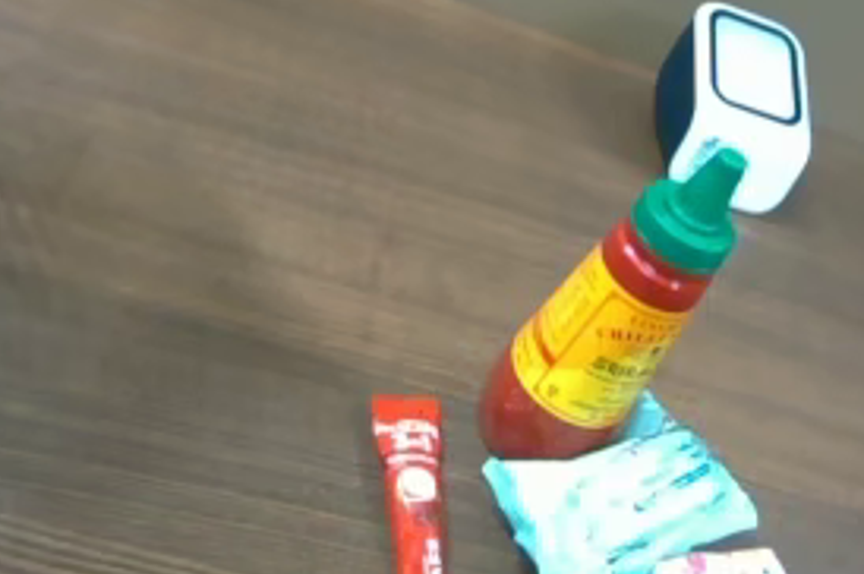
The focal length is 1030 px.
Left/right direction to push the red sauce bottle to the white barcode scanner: right.
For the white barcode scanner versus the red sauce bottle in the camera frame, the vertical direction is up.
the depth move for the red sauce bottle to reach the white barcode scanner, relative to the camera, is farther
